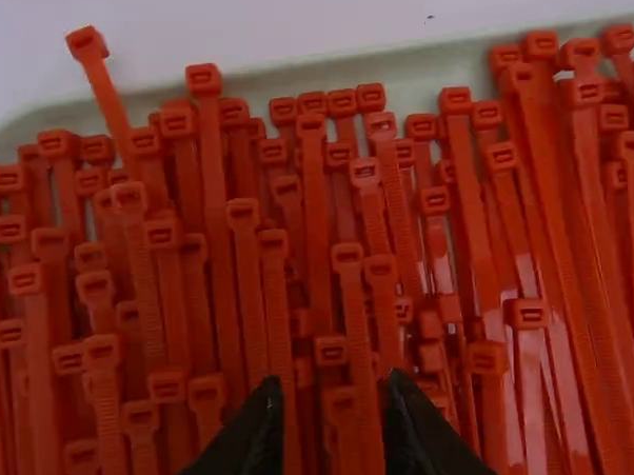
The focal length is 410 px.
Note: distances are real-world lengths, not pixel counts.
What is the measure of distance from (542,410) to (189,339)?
9.9cm

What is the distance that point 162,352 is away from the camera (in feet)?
0.364

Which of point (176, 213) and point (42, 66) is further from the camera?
point (42, 66)

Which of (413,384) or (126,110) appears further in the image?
(126,110)

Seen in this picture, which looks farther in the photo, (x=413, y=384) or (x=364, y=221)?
(x=364, y=221)

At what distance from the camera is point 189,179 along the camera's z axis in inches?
4.67

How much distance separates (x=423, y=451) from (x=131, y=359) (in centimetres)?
8.1

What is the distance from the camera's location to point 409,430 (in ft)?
0.251

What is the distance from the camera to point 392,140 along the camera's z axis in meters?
0.124

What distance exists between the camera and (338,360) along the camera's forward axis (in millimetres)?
112

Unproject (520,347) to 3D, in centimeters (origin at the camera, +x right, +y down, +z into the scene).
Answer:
(5.7, 3.1, 11.1)

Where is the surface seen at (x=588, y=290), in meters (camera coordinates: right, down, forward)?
(0.077, 0.015, 0.113)

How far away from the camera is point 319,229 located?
0.121m

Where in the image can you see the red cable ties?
(226, 251)

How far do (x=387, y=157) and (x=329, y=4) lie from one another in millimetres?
62

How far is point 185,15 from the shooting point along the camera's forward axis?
144 millimetres

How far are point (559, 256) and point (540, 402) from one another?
4.1 centimetres

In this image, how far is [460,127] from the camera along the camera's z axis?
125 mm
